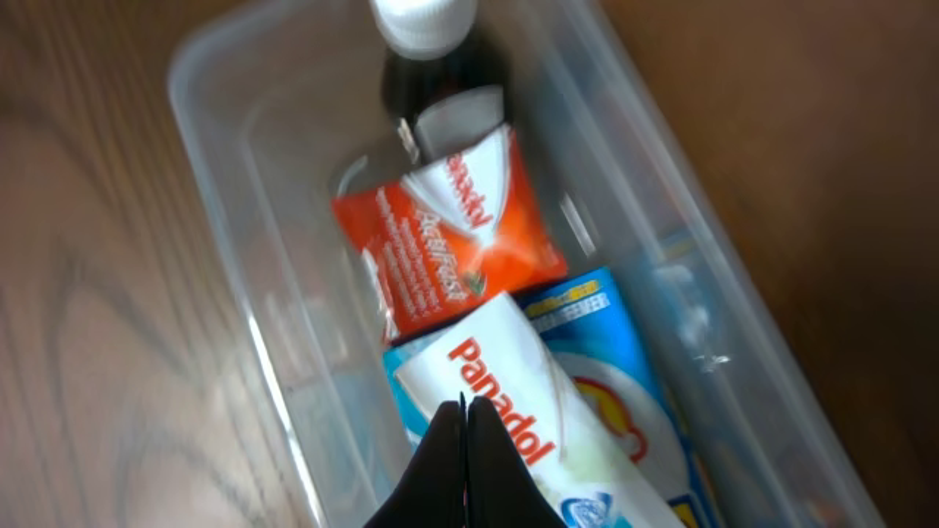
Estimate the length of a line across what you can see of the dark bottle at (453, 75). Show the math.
Physical span ≈ 4.8 cm
Edges: (382, 82), (509, 70)
Span in the image = √((509 - 382)² + (82 - 70)²) = 128 px
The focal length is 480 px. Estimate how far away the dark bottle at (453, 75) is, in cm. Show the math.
Depth = focal length · physical span / span in the image = 480 · 4.8 / 128 = 18.0 cm
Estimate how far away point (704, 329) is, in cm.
22.1
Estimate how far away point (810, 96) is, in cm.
23.6
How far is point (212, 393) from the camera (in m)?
0.235
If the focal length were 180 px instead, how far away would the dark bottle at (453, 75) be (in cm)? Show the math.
Depth = focal length · physical span / span in the image = 180 · 4.8 / 128 = 6.8 cm
